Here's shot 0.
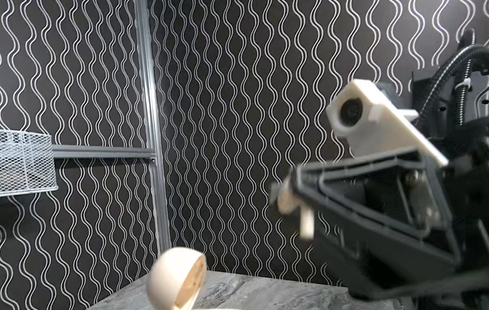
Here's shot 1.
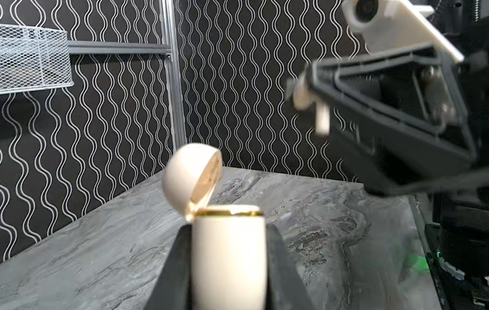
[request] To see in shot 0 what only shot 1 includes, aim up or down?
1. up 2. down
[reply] 2.
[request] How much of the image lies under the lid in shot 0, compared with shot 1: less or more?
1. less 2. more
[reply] 1.
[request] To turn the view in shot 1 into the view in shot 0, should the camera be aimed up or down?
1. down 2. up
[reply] 2.
